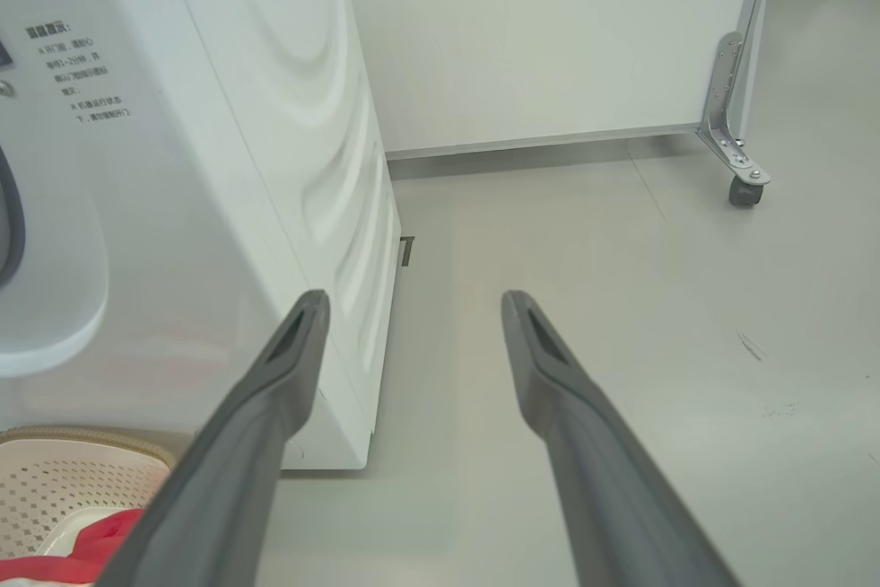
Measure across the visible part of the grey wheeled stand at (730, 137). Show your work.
True size ≈ 26.4 cm
Edges: (715, 58), (743, 205)
Size in pixels = √((743 - 715)² + (205 - 58)²) = 150 px
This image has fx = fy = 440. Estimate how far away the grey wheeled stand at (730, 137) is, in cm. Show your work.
Distance = focal length · true size / size in pixels = 440 · 26.4 / 150 = 77.4 cm
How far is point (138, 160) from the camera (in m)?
0.237
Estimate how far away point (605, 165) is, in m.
0.921
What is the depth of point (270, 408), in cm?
7.8
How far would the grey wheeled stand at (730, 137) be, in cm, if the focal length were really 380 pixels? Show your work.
Distance = focal length · true size / size in pixels = 380 · 26.4 / 150 = 66.9 cm
